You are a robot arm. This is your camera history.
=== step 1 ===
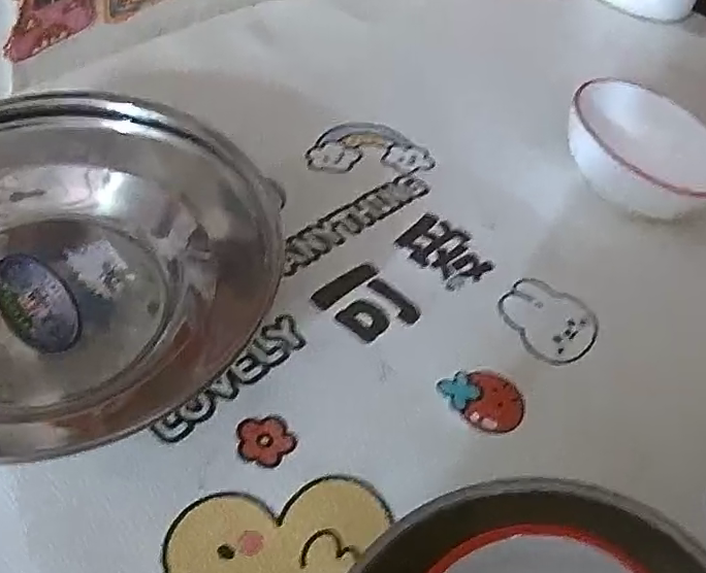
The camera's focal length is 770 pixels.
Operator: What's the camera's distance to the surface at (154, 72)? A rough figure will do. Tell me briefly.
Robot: Somewhere near 0.38 metres.
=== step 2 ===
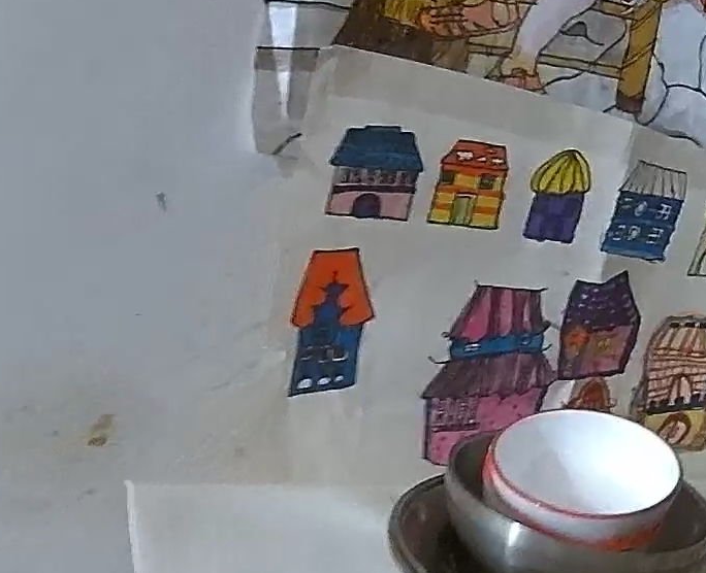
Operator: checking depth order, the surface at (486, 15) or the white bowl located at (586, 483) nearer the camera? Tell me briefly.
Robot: It looks like the white bowl located at (586, 483) is nearer.
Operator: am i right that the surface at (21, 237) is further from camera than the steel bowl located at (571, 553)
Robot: Yes
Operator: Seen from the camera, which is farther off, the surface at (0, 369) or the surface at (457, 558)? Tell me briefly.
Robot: The surface at (0, 369), it's more distant.
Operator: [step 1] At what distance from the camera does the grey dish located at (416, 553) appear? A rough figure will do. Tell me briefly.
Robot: I'd say 0.16 metres.
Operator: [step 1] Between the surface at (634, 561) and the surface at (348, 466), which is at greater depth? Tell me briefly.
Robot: The more distant is the surface at (348, 466).
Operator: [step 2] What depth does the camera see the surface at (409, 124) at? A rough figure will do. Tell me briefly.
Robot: It's about 0.40 metres away.
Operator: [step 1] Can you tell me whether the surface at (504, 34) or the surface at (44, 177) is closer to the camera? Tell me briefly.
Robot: The surface at (44, 177) is in front.
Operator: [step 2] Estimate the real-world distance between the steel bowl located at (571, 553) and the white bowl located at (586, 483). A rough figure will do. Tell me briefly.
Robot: Looks like 0.06 metres.
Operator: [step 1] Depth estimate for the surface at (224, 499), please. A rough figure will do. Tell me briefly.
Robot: Approximately 0.23 metres.
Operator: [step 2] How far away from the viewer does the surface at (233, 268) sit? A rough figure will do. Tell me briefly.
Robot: I'd estimate 0.40 metres.
